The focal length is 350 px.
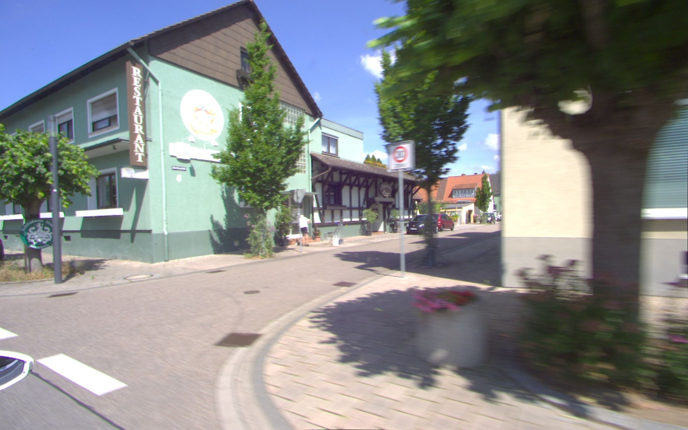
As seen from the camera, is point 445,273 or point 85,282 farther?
point 85,282

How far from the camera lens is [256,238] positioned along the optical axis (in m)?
14.2

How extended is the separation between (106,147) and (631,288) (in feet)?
50.7

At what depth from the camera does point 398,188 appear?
1206 inches

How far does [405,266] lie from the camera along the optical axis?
36.6 ft

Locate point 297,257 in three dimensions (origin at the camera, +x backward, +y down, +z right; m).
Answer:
(-14.29, 1.41, -1.92)

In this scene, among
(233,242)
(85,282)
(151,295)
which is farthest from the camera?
(233,242)

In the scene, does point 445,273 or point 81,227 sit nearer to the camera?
point 445,273

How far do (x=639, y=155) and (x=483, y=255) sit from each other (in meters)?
10.2

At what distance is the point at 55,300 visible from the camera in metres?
7.39

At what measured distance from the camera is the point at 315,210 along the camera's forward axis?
2131 centimetres

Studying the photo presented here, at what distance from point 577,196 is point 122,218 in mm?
15134

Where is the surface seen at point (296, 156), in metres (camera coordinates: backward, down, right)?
(-14.67, -2.59, -1.98)

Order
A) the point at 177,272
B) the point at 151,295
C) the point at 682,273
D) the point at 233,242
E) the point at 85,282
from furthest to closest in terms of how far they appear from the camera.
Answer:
the point at 233,242 → the point at 177,272 → the point at 85,282 → the point at 151,295 → the point at 682,273

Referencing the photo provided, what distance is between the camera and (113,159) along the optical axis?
14319 millimetres

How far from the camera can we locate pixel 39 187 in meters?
9.91

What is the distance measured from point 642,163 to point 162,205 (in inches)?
547

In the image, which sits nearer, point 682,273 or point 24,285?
point 682,273

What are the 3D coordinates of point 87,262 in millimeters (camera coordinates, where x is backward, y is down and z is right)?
(-13736, 1552, -10030)

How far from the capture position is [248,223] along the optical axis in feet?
54.9

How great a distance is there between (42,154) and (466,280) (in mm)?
11614

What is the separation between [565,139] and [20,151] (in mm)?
12746

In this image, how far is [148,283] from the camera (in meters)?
9.21
